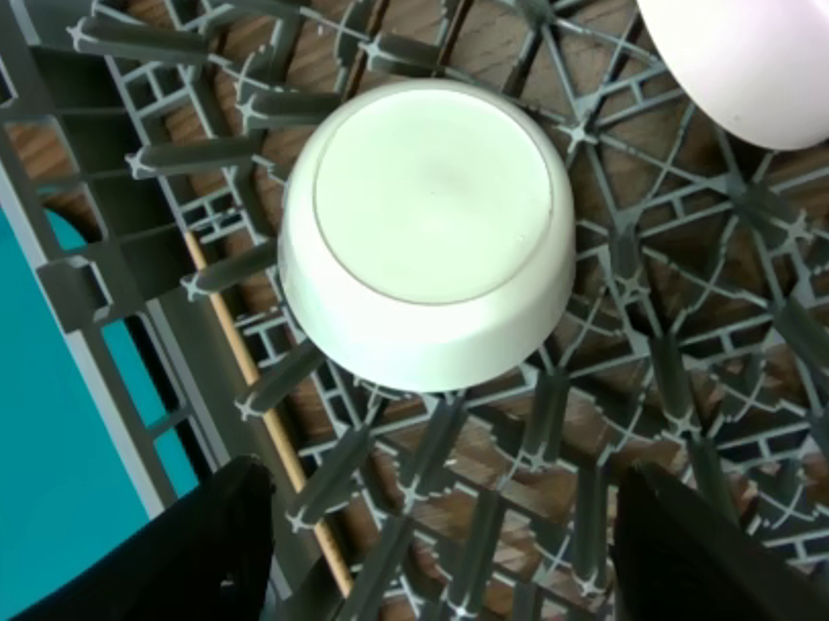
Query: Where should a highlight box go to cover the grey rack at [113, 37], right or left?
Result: left
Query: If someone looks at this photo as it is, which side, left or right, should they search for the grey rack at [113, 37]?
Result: left
